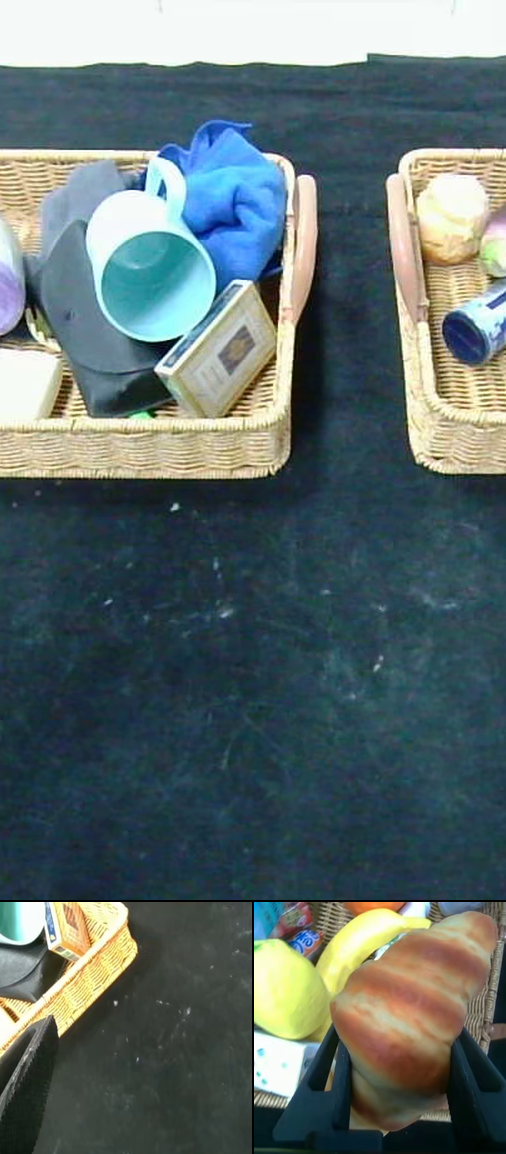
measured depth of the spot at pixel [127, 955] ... 37.7 cm.
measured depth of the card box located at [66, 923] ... 36.3 cm.
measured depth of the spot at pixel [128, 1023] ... 35.0 cm.
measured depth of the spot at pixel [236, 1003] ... 32.6 cm.
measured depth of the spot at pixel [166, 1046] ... 32.6 cm.
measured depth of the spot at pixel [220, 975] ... 34.6 cm.
